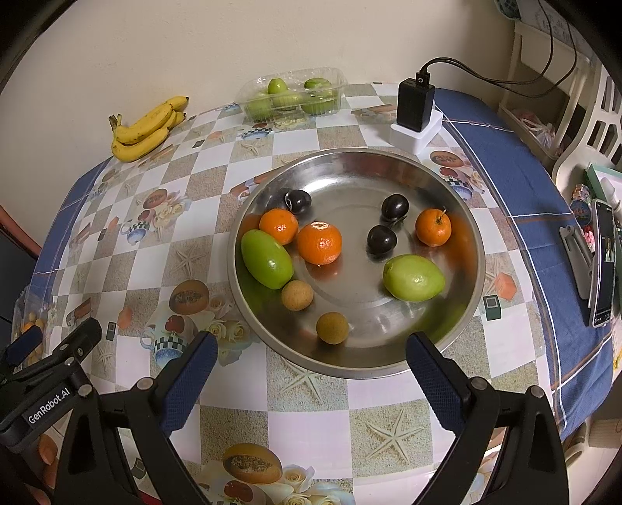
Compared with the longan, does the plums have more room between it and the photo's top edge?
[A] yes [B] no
B
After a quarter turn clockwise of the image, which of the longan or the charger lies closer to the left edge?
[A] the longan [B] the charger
A
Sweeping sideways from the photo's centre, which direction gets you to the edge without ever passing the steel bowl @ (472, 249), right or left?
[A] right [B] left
B
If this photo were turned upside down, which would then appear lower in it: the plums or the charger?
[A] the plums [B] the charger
B
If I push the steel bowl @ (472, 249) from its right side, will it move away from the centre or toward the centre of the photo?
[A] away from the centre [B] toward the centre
B
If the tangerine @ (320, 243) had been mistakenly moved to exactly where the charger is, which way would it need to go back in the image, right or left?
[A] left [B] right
A
